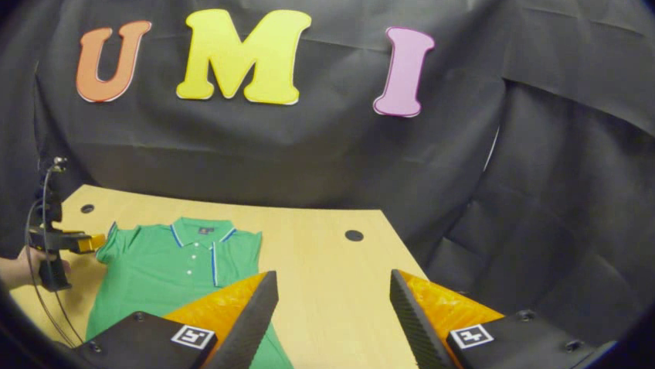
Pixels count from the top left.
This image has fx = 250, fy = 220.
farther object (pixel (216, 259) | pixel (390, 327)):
Pixel (216, 259)
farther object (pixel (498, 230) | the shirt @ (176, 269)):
Pixel (498, 230)
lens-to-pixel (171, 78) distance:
21 inches
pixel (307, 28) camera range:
22 inches
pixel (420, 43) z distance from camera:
23 inches
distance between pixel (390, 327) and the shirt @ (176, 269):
18 inches
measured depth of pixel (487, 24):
21 inches
